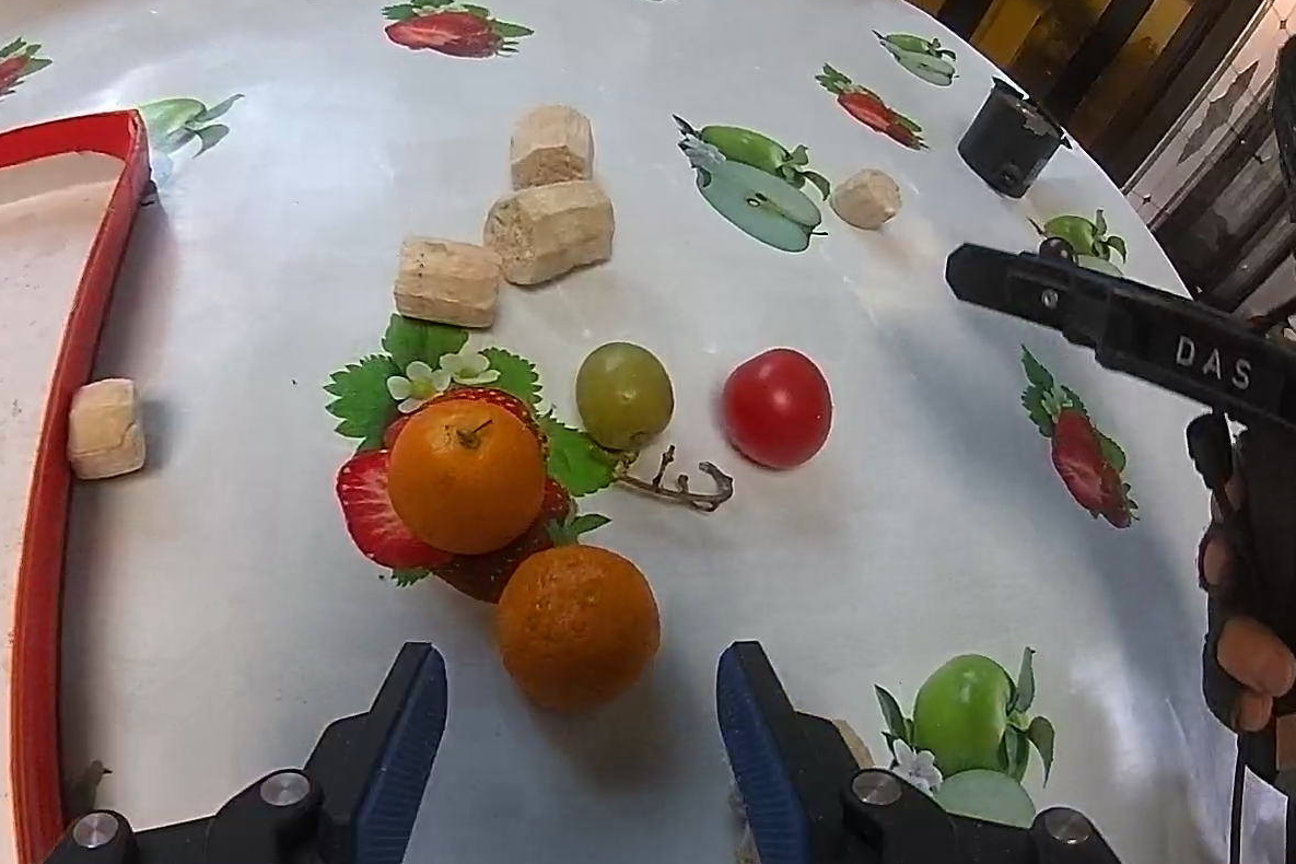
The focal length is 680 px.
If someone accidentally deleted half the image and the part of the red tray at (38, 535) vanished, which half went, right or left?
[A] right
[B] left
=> B
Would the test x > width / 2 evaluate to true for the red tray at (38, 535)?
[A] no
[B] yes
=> A
